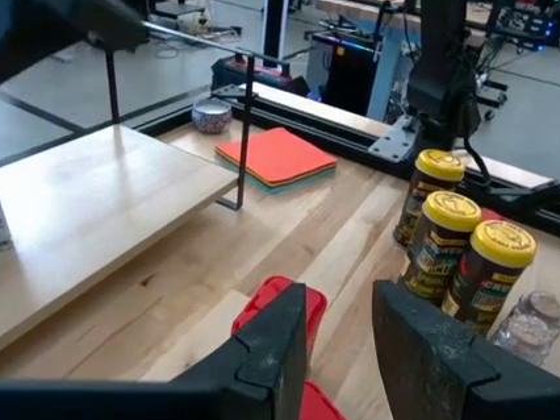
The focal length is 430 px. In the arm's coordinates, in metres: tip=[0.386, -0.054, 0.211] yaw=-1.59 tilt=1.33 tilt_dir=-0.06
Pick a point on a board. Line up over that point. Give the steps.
Board: pixel (97, 212)
Spot straight below the gripper: below the picture
Error right in the picture ≈ -0.177 m
Error up in the picture ≈ 0.261 m
Picture right, in the arm's axes = (cos(yaw), sin(yaw)) = (cos(-1.59), sin(-1.59)) = (-0.019, -1.000)
Picture up, in the arm's axes = (-sin(yaw), cos(yaw)) = (1.000, -0.019)
Move = error right × picture right + error up × picture up = -0.177 × (-0.019, -1.000) + 0.261 × (1.000, -0.019) = (0.264, 0.172) m
Goal = tip + move = (0.386, -0.054) + (0.264, 0.172) = (0.650, 0.118) m
Length of the move = √(0.264² + 0.172²) = 0.315 m
Lined up before moving (within 0.02 m)? 0.315 ≥ 0.02, so no
